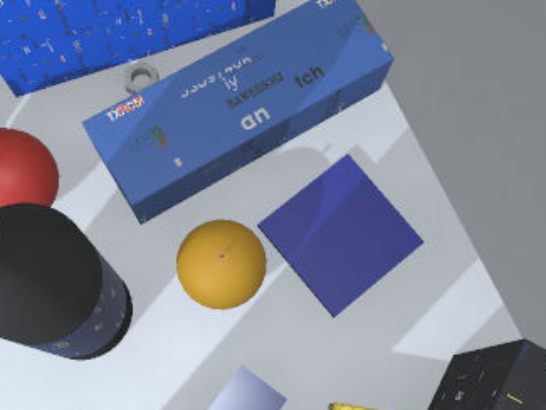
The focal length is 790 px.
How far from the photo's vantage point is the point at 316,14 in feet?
2.02

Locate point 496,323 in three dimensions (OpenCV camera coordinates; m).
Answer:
(0.179, 0.095, 0.627)

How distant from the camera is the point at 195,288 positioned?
0.57m

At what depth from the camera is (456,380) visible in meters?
0.57

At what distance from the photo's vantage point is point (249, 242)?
577 millimetres

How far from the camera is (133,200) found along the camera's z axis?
57.2 centimetres

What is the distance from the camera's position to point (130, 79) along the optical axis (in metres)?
0.65

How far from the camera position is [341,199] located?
0.64 m

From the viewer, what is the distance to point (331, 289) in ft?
2.03

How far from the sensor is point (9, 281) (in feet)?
1.25
